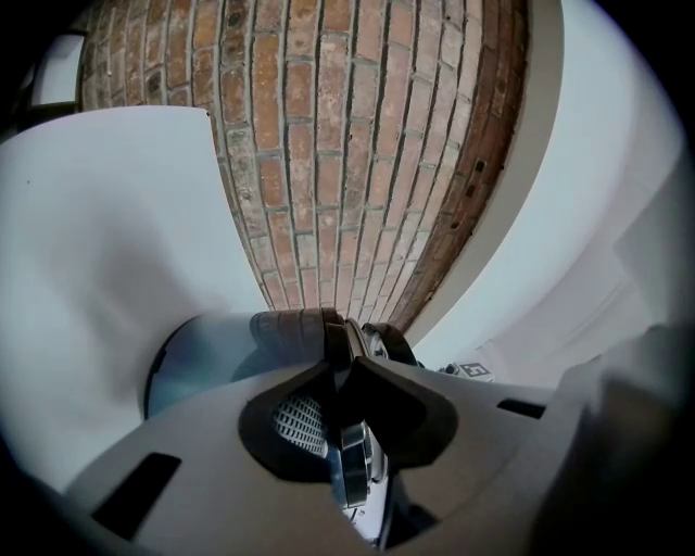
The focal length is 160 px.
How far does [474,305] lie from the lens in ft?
1.889

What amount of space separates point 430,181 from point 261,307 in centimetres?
60.0

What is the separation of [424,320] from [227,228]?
32.82 inches

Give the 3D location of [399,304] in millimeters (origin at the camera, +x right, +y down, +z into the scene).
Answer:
(254, 126, 724)

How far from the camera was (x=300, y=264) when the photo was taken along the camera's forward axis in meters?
0.465

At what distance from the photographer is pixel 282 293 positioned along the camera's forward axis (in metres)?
0.539

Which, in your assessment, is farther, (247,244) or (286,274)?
(286,274)

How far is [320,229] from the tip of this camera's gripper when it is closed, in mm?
343

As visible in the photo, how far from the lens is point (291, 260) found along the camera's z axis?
0.448m

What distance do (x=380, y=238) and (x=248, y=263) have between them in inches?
14.61

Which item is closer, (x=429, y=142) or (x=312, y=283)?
(x=429, y=142)

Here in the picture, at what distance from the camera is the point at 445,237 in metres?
0.485

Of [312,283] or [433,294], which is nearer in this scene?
[312,283]

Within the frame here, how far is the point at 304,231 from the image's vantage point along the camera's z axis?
15.57 inches

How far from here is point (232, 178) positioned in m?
0.272

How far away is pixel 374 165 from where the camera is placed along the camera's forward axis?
0.311 metres

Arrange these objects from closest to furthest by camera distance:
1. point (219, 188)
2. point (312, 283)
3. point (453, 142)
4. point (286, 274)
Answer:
point (219, 188) → point (453, 142) → point (286, 274) → point (312, 283)

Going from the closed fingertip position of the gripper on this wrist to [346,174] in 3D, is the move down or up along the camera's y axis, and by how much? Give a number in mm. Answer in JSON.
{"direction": "up", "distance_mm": 273}

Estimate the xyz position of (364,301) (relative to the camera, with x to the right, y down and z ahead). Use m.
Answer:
(0.084, 0.098, 0.656)

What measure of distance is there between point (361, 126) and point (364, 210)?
18.5cm

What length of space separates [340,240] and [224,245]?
276 millimetres

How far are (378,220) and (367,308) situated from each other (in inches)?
16.03

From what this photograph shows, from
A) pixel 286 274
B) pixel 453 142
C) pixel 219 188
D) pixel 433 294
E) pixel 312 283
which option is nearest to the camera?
pixel 219 188

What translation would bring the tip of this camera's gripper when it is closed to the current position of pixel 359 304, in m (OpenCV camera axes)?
(0.059, 0.059, 0.553)

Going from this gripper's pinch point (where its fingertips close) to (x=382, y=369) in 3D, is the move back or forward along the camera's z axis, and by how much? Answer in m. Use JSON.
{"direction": "back", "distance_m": 0.028}

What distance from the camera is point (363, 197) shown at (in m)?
0.359

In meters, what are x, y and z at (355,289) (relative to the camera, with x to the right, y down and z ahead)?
(0.044, 0.044, 0.589)
